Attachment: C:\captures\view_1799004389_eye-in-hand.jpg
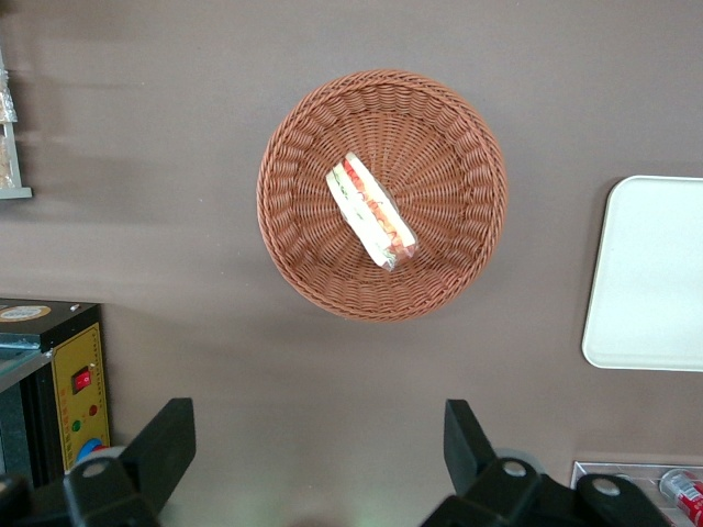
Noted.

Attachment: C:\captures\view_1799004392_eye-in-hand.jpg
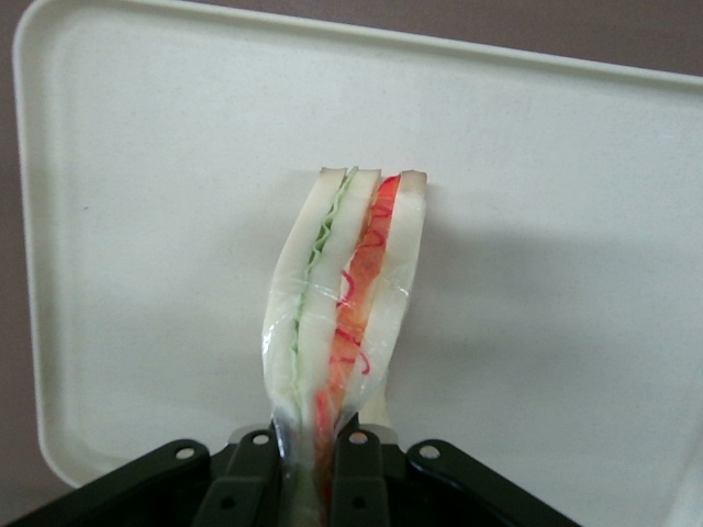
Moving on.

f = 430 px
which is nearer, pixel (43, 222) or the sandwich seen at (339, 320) the sandwich seen at (339, 320)
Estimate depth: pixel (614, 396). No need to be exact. 23 centimetres
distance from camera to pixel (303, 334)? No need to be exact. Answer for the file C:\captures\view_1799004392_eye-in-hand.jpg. 13 centimetres
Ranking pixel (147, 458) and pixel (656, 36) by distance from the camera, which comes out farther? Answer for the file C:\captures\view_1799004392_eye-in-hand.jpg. pixel (656, 36)
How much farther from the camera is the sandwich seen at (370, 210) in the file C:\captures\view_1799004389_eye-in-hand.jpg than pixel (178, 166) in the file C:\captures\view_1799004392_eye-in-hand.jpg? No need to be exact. 26 centimetres
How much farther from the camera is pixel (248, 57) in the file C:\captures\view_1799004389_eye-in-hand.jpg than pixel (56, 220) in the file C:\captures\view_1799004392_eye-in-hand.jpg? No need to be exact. 30 centimetres
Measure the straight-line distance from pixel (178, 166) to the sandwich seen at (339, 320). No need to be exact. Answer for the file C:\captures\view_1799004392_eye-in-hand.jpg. 13 centimetres
